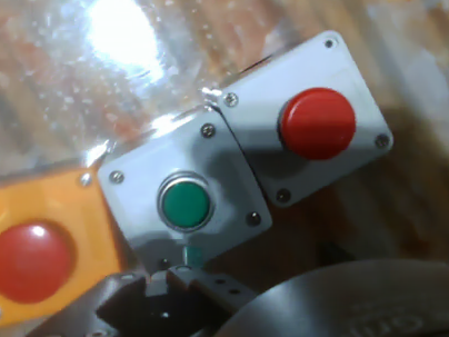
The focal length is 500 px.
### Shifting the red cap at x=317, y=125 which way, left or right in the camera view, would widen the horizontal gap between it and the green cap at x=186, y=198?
Right

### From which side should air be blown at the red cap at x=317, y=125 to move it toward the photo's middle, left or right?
Right

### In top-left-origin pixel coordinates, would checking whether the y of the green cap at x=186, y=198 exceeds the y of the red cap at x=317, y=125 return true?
Yes

